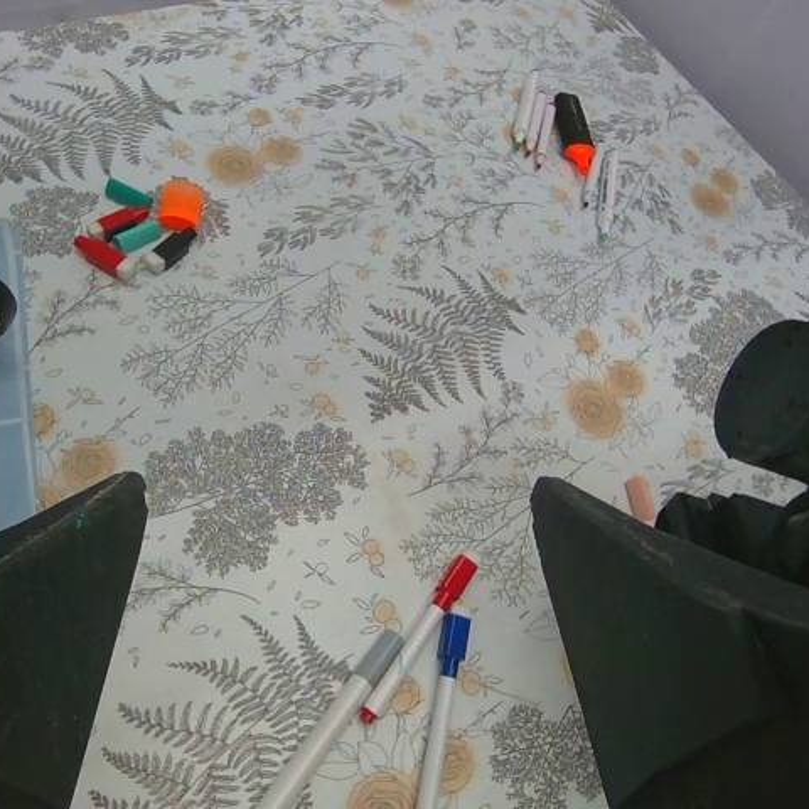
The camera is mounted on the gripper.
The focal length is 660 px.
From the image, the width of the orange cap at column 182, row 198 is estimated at 2.6 cm.
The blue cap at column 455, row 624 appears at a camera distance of 36.0 cm.
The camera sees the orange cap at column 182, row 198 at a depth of 44.5 cm.
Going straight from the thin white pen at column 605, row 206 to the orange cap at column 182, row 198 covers 34.4 cm.
